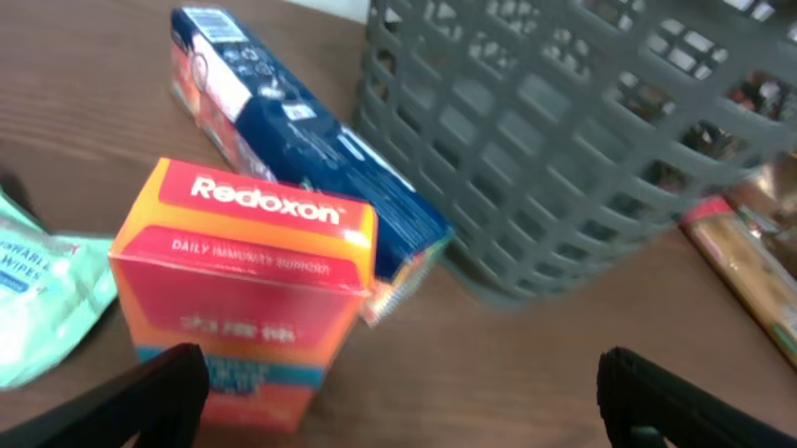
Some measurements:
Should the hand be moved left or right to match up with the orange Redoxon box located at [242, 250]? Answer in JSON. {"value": "left"}
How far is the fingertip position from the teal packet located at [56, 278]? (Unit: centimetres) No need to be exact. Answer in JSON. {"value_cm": 19}
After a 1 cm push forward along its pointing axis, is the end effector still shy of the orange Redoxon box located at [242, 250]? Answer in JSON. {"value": true}
